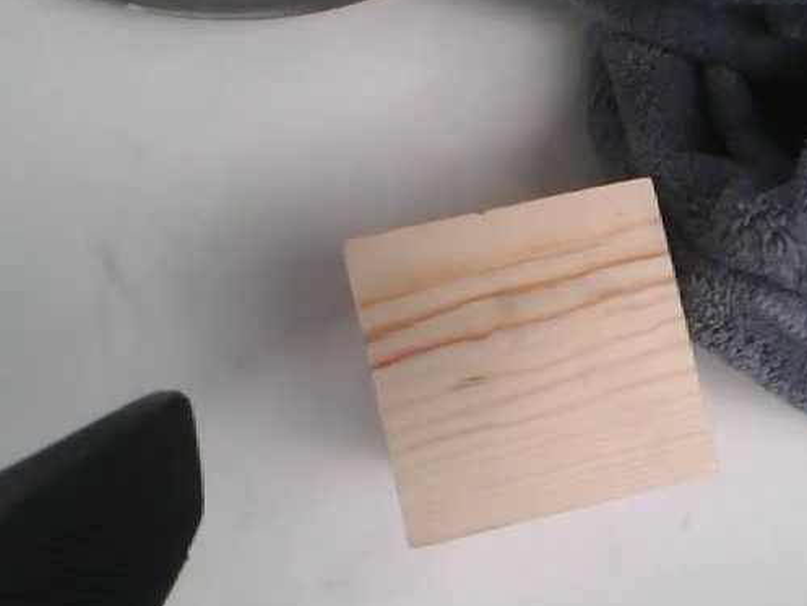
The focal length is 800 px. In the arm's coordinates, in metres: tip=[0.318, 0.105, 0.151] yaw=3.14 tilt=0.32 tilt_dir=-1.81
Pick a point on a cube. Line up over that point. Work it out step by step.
Cube: pixel (528, 358)
Where the gripper would land: (493, 398)
Error right in the image ≈ 0.009 m
Error up in the image ≈ 0.010 m
Image right, in the arm's axes = (cos(yaw), sin(yaw)) = (cos(3.14), sin(3.14)) = (-1.000, 0.002)
Image up, in the arm's axes = (-sin(yaw), cos(yaw)) = (-0.002, -1.000)
Move = error right × image right + error up × image up = 0.009 × (-1.000, 0.002) + 0.010 × (-0.002, -1.000) = (-0.009, -0.010) m
New position = tip + move = (0.318, 0.105) + (-0.009, -0.010) = (0.309, 0.095) m
Distance to move = √((-0.009)² + (-0.010)²) = 0.013 m
Lined up before the move (within 0.02 m)? 0.013 < 0.02, so yes
